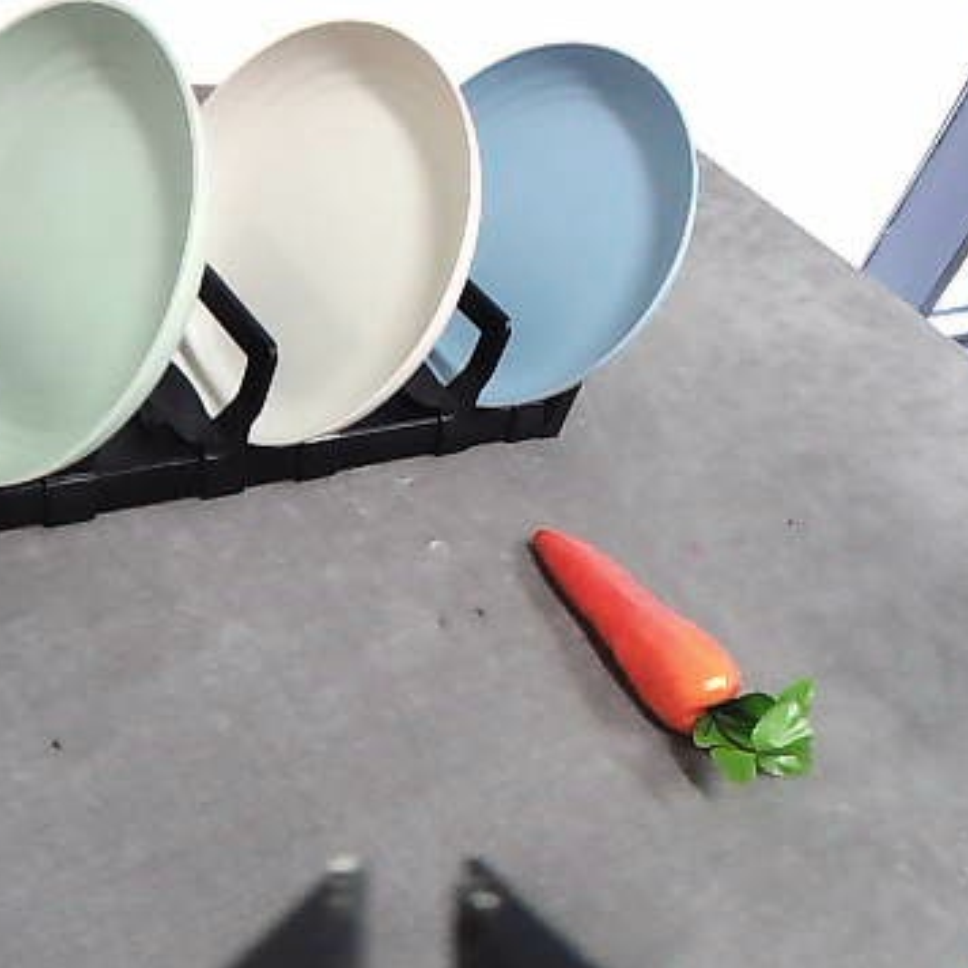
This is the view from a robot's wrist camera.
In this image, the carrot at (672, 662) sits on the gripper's right.
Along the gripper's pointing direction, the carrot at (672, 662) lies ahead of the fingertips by 41 cm.
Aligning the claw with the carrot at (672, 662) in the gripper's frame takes 12 cm right and 13 cm down.
